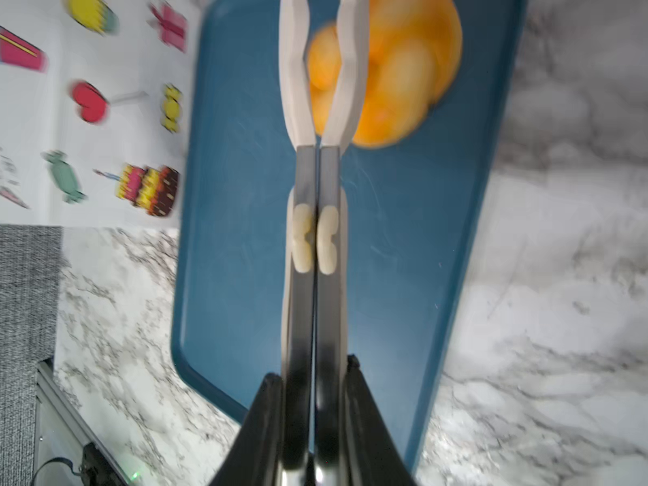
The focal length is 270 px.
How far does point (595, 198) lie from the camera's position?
157 millimetres

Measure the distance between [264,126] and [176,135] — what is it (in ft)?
0.309

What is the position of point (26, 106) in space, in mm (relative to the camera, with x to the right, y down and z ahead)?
(-202, -86, 170)

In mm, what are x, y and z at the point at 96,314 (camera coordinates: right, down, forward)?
(-362, 105, 414)

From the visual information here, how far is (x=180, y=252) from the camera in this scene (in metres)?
0.295

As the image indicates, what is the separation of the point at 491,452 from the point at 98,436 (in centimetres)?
56.2

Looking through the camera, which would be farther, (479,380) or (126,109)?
(126,109)

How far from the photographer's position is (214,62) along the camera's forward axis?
0.866 ft

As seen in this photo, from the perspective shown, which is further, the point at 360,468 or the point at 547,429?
the point at 547,429

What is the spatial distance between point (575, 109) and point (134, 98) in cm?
31.1

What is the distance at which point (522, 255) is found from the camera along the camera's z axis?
0.173 m

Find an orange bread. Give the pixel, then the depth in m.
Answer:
(406, 75), 0.148 m

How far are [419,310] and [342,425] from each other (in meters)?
0.135

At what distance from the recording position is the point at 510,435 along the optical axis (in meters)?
0.183

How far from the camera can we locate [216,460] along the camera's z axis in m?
0.308

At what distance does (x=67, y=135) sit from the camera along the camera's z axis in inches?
7.58

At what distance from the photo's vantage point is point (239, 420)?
0.905 ft

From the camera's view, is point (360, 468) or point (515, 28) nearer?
point (360, 468)
